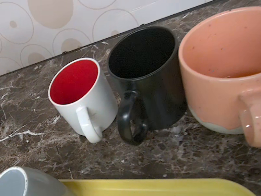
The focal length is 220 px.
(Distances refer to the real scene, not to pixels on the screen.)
The distance of pixel (186,55) from pixel (70,22) is about 33.1 cm.
Along the camera's viewing axis, pixel (27,87) is 48.0 cm out.
The estimated depth of pixel (185,87) from the camera is 26.8 cm.
For pixel (126,9) versus pixel (186,55), the deeper object is pixel (126,9).
Relative to the camera, pixel (70,22) sits at a depth of 50.0 cm.
